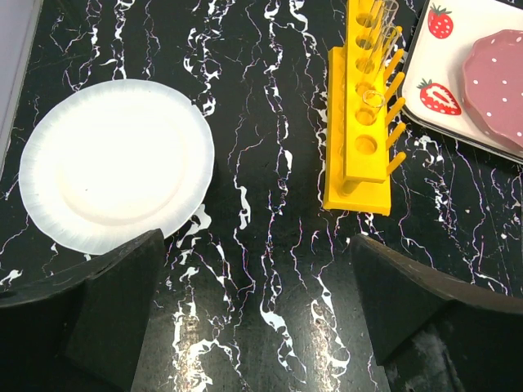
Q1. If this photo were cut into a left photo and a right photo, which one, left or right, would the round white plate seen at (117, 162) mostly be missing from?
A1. Right.

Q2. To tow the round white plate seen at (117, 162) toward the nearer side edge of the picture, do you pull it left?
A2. Yes.

